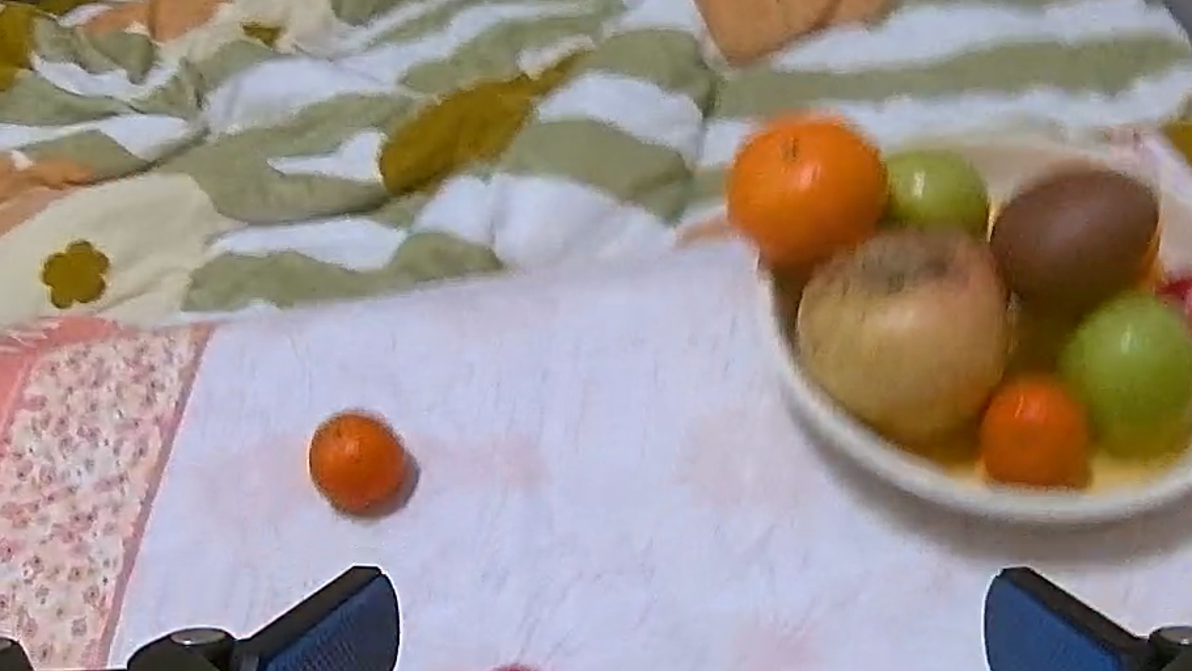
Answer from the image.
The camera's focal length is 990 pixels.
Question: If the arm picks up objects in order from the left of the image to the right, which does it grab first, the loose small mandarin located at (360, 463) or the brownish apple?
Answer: The loose small mandarin.

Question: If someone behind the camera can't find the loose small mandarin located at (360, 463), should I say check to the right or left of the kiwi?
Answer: Left.

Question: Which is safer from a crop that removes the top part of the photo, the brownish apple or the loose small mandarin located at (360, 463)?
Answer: The loose small mandarin.

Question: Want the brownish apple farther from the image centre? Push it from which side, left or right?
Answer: Left.

